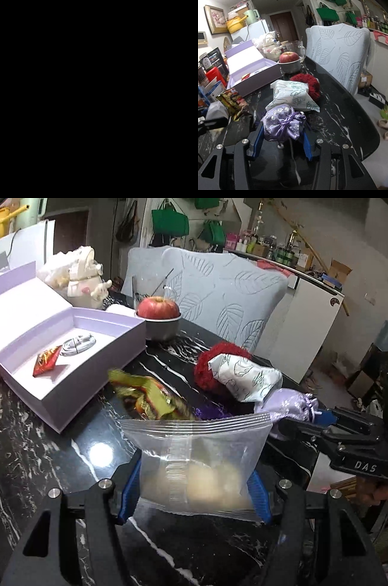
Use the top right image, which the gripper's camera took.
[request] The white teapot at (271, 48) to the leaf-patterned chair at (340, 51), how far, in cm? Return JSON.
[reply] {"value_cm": 37.1}
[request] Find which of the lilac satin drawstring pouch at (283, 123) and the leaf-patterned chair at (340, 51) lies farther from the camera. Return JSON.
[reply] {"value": "leaf-patterned chair"}
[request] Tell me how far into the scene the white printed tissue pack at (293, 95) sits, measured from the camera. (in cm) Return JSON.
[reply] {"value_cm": 13.6}
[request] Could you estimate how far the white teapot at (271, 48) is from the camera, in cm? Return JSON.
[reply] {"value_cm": 45.9}
